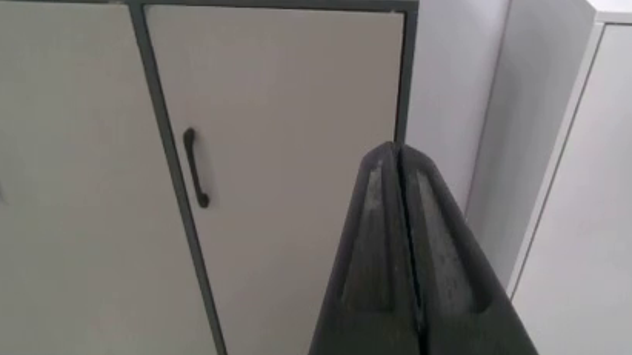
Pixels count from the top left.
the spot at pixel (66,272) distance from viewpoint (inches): 28.1
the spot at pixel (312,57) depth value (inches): 18.6
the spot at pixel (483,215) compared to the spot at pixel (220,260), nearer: spot at pixel (220,260)
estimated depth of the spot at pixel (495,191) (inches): 28.0
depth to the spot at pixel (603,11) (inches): 16.5
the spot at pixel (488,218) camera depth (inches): 29.7
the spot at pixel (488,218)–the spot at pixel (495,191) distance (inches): 2.4
